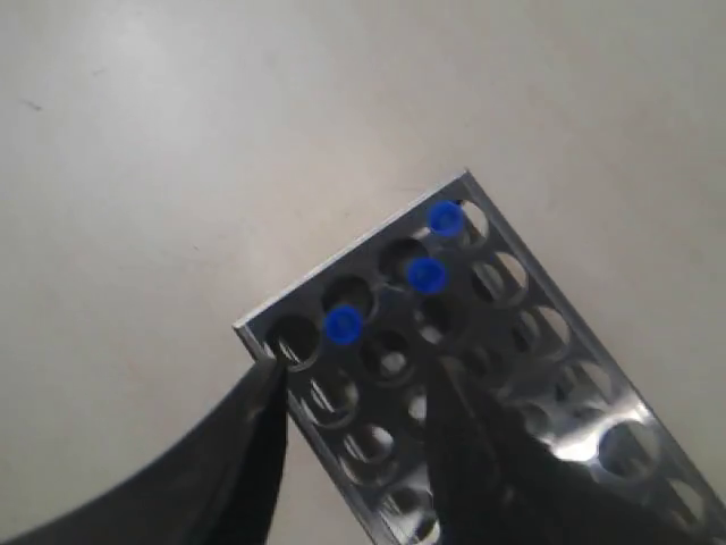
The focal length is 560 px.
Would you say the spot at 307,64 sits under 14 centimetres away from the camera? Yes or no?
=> no
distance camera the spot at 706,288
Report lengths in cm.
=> 29.2 centimetres
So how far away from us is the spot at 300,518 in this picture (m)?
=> 0.283 metres
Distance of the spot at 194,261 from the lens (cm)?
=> 30.5 centimetres
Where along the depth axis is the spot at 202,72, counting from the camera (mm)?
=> 323 millimetres
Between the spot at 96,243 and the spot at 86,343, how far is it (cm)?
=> 5.4 centimetres
